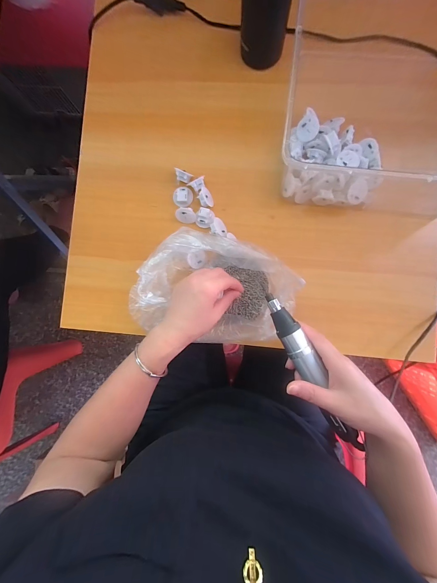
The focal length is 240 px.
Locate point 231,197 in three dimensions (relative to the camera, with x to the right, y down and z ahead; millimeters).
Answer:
(22, -160, 417)

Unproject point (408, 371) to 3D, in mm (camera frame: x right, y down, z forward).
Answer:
(581, 243, 748)

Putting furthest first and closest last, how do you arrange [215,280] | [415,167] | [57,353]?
[57,353] → [415,167] → [215,280]

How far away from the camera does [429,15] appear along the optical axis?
0.428 m

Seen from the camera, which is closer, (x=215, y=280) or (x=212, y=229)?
(x=215, y=280)

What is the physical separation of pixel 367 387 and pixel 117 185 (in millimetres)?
476

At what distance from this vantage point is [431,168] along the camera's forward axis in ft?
1.303

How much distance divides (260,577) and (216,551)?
3.4 cm

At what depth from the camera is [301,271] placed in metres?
0.403

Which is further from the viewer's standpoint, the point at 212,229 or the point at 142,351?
the point at 212,229

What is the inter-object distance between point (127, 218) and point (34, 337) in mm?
835

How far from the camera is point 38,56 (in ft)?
2.254

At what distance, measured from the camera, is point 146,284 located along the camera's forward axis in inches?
13.97

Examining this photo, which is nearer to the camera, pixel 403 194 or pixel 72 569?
pixel 72 569

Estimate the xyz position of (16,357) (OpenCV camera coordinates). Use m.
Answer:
(-0.564, 0.184, 0.684)

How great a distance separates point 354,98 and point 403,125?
0.323 feet

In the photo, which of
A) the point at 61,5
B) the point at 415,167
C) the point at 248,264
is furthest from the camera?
the point at 61,5

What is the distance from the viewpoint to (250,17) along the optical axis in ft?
1.207

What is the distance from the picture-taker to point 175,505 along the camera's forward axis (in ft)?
0.647

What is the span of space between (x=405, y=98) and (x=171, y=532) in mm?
665

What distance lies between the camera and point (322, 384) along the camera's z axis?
0.946 ft

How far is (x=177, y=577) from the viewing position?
6.76 inches

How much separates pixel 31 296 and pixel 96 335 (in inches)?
11.47
